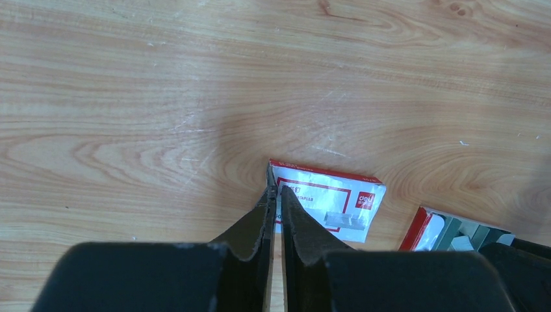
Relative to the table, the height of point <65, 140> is 0 millimetres.
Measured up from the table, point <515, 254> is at 26 millimetres.
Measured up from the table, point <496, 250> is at 16 millimetres.
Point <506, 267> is 25 millimetres above the table.
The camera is 151 millimetres above the table.
